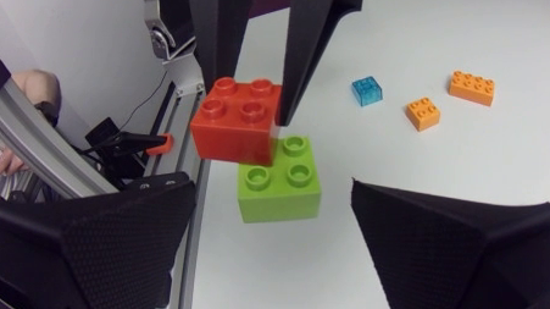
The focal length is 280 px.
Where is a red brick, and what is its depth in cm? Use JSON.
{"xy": [237, 119], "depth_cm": 10.8}
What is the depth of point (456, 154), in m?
0.263
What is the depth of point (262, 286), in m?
0.231
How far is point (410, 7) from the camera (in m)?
0.507
